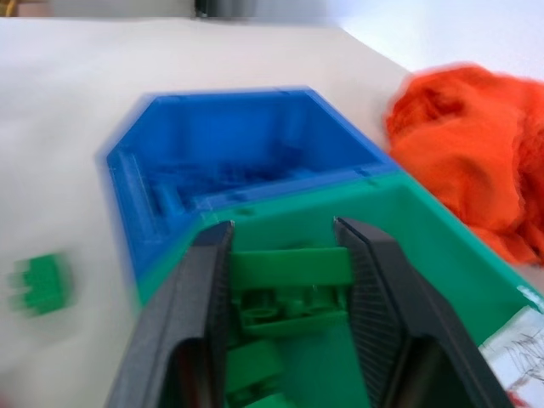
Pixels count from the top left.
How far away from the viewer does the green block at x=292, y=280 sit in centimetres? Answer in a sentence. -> I'd say 8.5 centimetres.
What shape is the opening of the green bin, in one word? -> Rectangular
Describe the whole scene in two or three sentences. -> A gripper with two dark fingers holds a green block over a green bin that has more green pieces inside. A blue bin with blue pieces sits right beside it, and another green block lies on the pale surface to the left. A crumpled orange cloth-like item is on the right.
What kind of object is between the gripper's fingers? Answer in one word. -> Block
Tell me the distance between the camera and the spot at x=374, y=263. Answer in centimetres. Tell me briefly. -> 7.1 centimetres, roughly.
